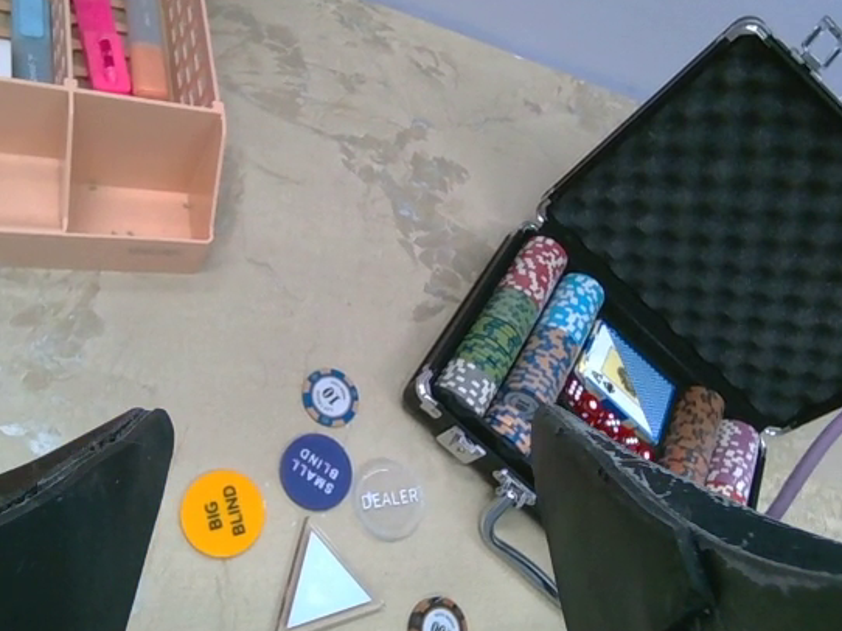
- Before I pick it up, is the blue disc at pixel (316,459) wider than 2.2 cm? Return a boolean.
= true
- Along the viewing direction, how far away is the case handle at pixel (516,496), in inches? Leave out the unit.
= 17.6
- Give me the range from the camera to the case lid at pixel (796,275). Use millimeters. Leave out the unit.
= 513
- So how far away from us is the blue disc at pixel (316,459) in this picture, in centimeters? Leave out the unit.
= 42.0
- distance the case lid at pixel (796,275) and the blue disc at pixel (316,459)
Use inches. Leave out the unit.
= 15.5
